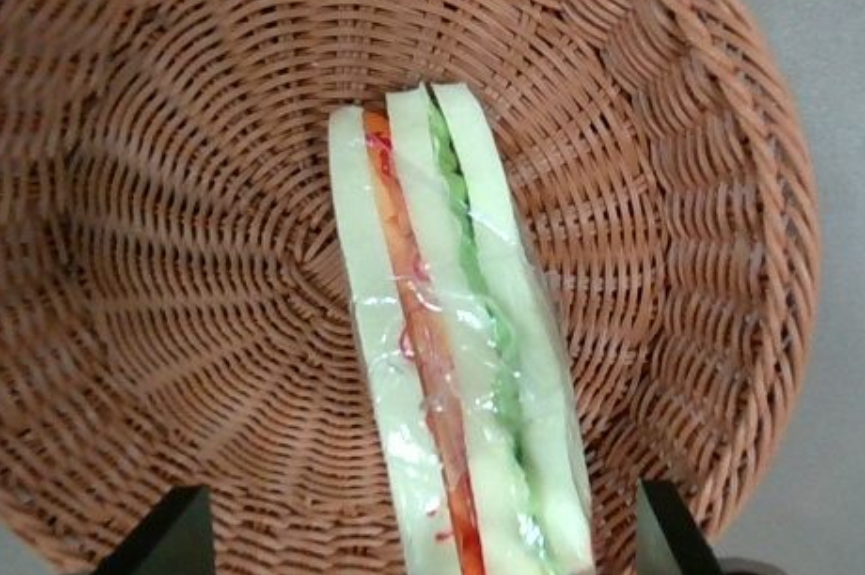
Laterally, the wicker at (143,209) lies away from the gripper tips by 5 inches left.
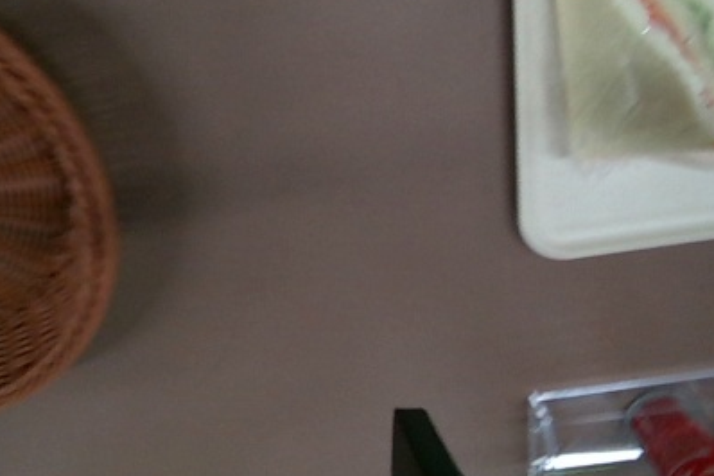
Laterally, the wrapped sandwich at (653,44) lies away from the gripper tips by 9 inches right.
